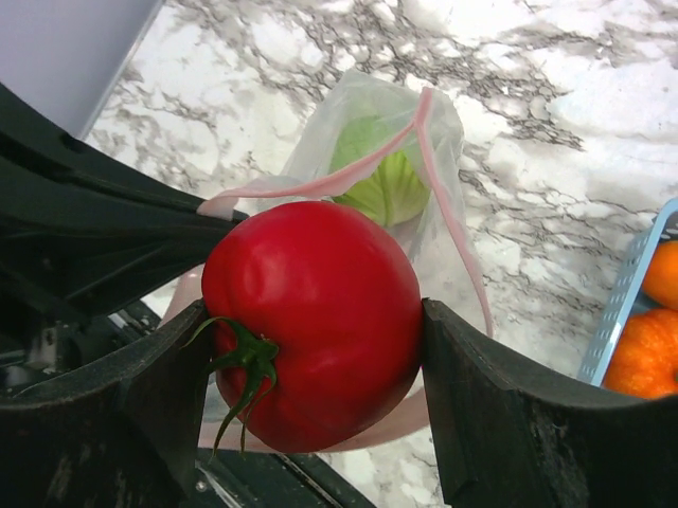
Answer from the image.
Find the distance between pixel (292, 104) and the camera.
approx. 18.5 in

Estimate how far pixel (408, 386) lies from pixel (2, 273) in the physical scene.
approx. 5.3 in

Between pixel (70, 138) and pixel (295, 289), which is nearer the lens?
pixel (295, 289)

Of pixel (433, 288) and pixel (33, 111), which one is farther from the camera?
pixel (433, 288)

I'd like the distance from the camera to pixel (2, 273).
approx. 5.1 in

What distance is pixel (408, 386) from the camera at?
approx. 5.1 in

